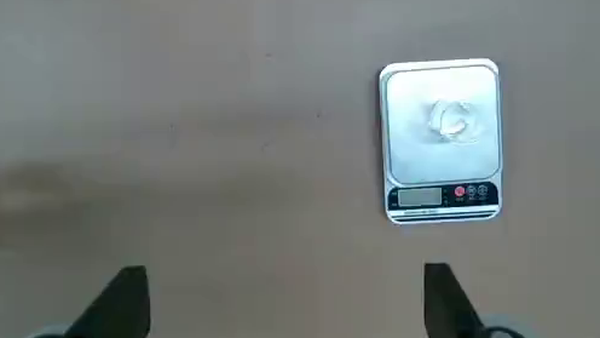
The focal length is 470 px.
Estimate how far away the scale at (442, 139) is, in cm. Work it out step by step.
True size ~ 19.8 cm
Edges: (438, 62), (445, 219)
Size in pixels = sqrt((445 - 438)**2 + (219 - 62)**2) = 157 px
Distance = focal length * true size / size in pixels = 470 * 19.8 / 157 = 59.3 cm
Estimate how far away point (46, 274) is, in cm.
62.3
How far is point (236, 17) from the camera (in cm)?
59.4
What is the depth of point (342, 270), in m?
0.62
